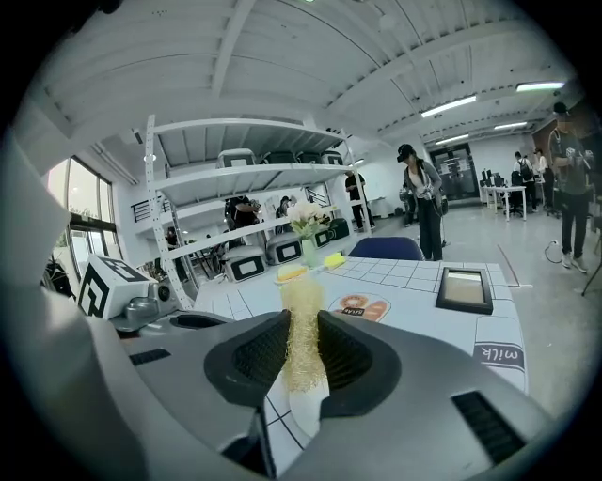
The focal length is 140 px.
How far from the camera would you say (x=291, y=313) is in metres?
0.102

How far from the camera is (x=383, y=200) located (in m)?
4.456

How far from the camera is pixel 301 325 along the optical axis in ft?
0.323

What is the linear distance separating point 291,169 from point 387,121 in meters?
3.677

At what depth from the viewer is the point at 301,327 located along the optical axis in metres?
0.098

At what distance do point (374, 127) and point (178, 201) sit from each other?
14.754 ft

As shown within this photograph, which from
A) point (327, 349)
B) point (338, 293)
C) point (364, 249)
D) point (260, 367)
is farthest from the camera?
point (364, 249)

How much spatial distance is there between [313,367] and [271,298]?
38.3 centimetres

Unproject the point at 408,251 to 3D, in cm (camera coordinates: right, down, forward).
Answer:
(38.5, 3.2, 45.1)

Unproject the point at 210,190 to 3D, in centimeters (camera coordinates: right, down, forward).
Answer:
(-79.3, -44.4, 103.8)

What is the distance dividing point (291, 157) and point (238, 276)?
1.152 m

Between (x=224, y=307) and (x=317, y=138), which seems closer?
(x=224, y=307)

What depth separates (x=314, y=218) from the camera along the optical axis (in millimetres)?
560

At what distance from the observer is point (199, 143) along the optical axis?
89.3 centimetres

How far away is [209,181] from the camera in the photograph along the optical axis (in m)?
0.853

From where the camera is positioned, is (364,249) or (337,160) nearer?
(364,249)

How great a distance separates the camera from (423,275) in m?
0.311

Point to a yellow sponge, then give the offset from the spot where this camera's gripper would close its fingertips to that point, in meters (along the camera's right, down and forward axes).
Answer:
[303, 287], offset (0.007, -0.016, 0.006)
